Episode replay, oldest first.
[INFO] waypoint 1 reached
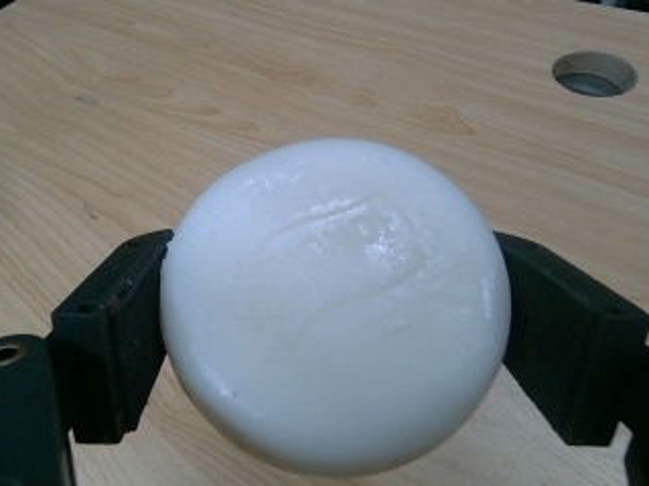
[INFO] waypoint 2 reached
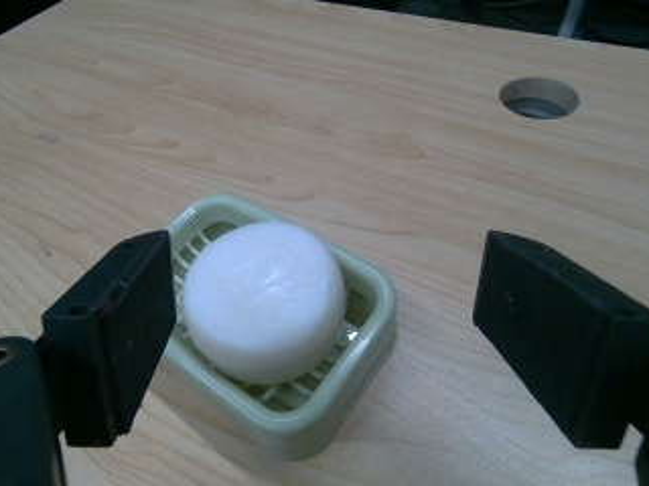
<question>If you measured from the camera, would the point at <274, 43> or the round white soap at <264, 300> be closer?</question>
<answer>the round white soap at <264, 300></answer>
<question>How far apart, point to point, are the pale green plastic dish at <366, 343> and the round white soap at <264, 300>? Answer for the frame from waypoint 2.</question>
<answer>43 millimetres</answer>
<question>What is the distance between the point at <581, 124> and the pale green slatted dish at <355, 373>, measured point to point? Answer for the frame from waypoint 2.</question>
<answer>233 millimetres</answer>
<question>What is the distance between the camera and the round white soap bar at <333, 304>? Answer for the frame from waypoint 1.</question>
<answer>77 millimetres</answer>
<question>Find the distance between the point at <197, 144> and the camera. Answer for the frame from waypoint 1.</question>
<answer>298 millimetres</answer>
